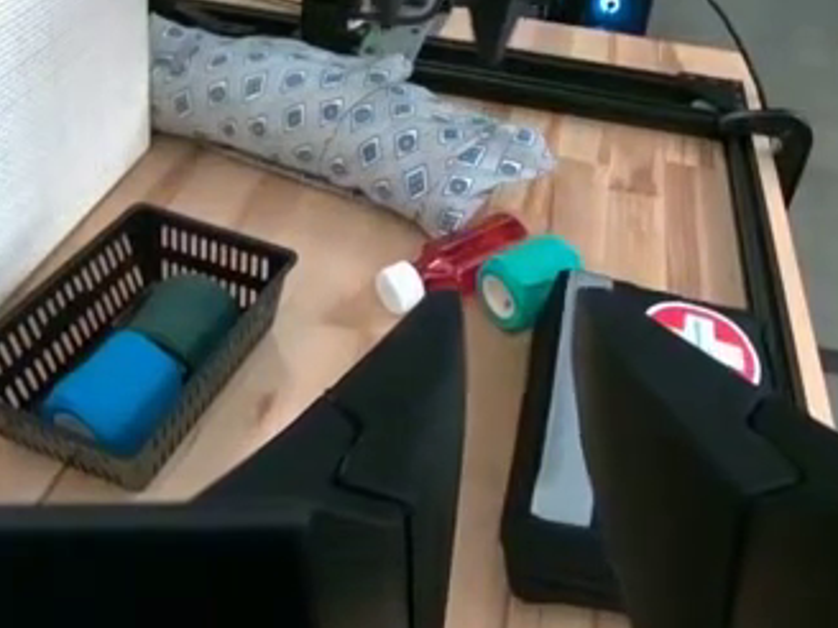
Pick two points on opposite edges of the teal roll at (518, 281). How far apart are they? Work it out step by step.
Real span: about 6.3 cm
Edge pixels: (489, 315), (556, 238)
Apparent span = sqrt((556 - 489)^2 + (315 - 238)^2) = 102 px
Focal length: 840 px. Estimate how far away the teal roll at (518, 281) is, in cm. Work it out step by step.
Depth = focal length * real span / apparent span = 840 * 6.3 / 102 = 51.9 cm
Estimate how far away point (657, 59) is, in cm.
84.1
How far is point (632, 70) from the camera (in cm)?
78.2
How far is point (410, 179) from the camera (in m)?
0.561
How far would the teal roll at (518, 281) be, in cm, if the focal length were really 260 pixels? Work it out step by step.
Depth = focal length * real span / apparent span = 260 * 6.3 / 102 = 16.1 cm
